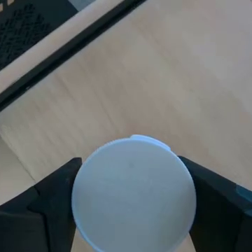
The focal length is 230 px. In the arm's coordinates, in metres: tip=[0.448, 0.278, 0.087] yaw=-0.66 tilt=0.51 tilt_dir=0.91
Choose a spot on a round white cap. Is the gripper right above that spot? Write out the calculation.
Round white cap: at (133, 194)
Where the gripper would land: (126, 168)
Offset right in the image ≈ 0.000 m
Offset up in the image ≈ -0.009 m
Image right, in the arm's axes = (cos(yaw), sin(yaw)) = (cos(-0.66), sin(-0.66)) = (0.790, -0.613)
Image up, in the arm's axes = (-sin(yaw), cos(yaw)) = (0.613, 0.790)
Move = offset right × image right + offset up × image up = 0.000 × (0.790, -0.613) + (-0.009) × (0.613, 0.790) = (-0.006, -0.007) m
New position = tip + move = (0.448, 0.278) + (-0.006, -0.007) = (0.442, 0.271) m
Length of the move = √((-0.006)² + (-0.007)²) = 0.009 m
Lined up (within 0.02 m)? 0.009 < 0.02, so yes
